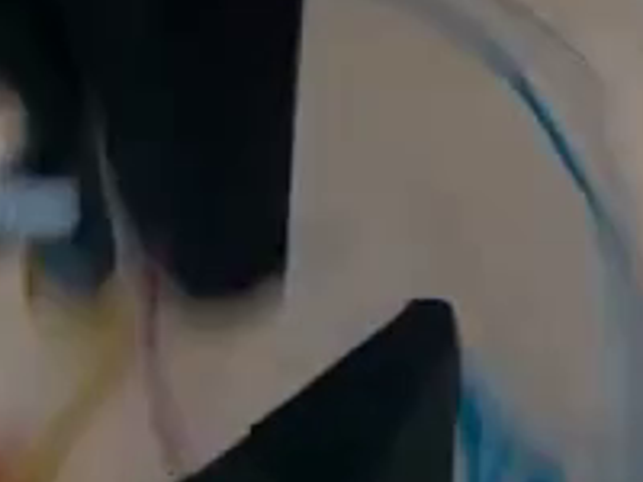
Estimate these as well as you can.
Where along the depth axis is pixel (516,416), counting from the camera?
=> 29.0 centimetres
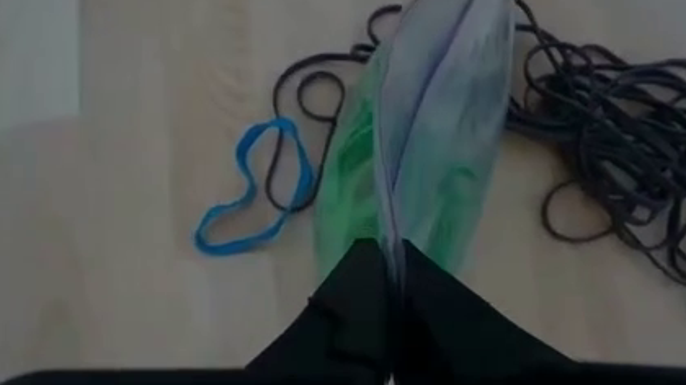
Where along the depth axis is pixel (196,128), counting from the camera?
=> 24.8 centimetres
